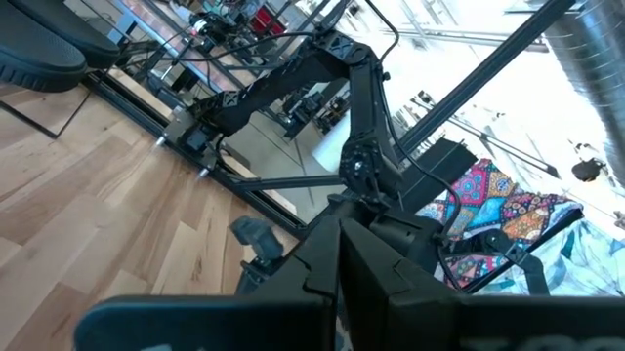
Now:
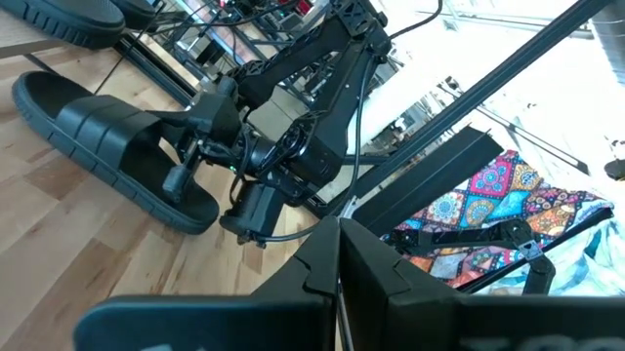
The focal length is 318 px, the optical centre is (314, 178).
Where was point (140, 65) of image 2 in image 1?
[109, 99]
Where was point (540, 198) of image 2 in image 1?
[516, 203]
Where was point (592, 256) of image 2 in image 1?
[568, 257]
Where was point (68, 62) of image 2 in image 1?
[33, 101]
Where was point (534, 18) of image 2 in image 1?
[493, 33]
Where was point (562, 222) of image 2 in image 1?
[538, 226]
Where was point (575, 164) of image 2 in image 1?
[545, 168]
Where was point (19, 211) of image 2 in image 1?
out of view
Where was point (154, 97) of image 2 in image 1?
[125, 130]
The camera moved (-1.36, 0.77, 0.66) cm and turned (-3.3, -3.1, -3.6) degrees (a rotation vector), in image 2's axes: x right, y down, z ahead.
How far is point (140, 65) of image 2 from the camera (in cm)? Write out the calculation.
Match in image 1: (109, 99)
Lens distortion: small
Without the rotation = (109, 99) rotated by (3.3, 3.1, 3.6) degrees = (135, 70)
Parallax in x = 135 - 140 = -5 px, too small to triangulate
Depth ≈ 64.6 cm
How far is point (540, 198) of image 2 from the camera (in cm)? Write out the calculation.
Match in image 1: (516, 203)
Lens distortion: small
Without the rotation = (516, 203) rotated by (3.3, 3.1, 3.6) degrees = (539, 199)
Parallax in x = 539 - 540 = -1 px, too small to triangulate
Depth ≈ 217.2 cm
